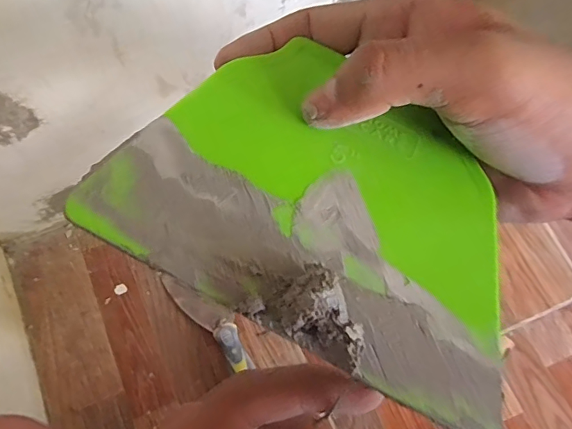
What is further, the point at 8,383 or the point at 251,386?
the point at 8,383

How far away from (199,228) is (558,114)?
0.355 feet

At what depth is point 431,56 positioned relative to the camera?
0.14 metres

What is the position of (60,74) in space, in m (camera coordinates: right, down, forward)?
(-0.188, -0.117, 0.368)

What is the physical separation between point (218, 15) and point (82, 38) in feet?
0.38

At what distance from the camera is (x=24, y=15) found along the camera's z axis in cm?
30.1

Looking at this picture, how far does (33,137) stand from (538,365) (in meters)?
0.67

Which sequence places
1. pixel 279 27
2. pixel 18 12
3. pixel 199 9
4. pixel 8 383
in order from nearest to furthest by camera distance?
pixel 279 27 → pixel 18 12 → pixel 199 9 → pixel 8 383

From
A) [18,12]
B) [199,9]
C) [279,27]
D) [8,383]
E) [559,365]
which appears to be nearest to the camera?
[279,27]

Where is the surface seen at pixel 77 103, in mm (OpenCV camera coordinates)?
(-190, -101, 404)

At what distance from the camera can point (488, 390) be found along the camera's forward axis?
0.442 feet

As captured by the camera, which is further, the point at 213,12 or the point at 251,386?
the point at 213,12

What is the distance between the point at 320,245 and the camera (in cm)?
14.0

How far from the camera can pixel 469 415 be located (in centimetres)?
13.0

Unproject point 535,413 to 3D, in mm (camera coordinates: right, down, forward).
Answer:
(310, 251, 646)

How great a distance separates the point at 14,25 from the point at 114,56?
0.08 metres

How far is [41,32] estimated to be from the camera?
0.32 meters

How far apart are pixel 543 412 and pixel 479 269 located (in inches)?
23.91

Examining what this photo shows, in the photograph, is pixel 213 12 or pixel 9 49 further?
pixel 213 12

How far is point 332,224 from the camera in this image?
144 mm

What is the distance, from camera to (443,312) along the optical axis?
0.462ft

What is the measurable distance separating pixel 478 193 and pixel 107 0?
0.946 feet

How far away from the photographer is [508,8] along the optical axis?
19.60 inches
